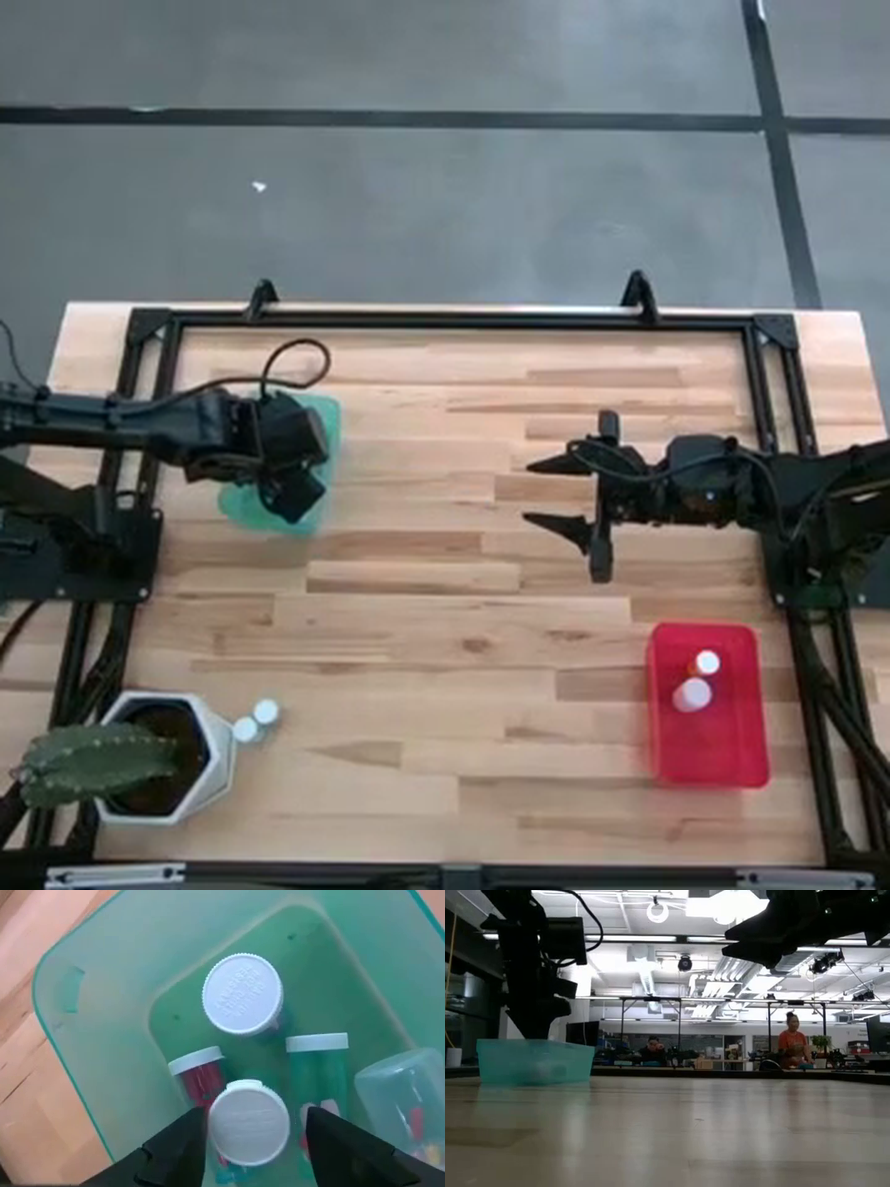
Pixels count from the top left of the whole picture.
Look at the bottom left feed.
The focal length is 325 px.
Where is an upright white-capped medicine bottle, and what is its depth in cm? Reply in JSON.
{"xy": [250, 1124], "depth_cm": 11.1}
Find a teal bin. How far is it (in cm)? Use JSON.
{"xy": [82, 1034], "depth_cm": 20.3}
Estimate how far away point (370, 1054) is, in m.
0.160
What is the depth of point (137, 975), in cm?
19.3
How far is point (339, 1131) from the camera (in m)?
0.086
